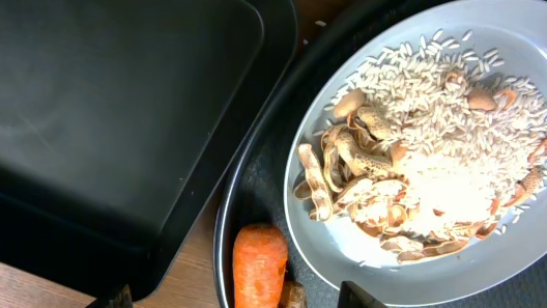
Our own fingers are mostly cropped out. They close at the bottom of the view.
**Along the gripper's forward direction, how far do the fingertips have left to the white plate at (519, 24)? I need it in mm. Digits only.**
114

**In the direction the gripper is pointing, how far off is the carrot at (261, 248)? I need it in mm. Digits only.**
86

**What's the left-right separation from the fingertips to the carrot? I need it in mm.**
right by 14

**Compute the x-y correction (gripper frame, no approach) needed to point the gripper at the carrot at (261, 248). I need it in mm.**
right by 14, down by 48

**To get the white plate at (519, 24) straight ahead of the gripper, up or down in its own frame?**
up

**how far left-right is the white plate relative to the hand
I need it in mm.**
right by 142

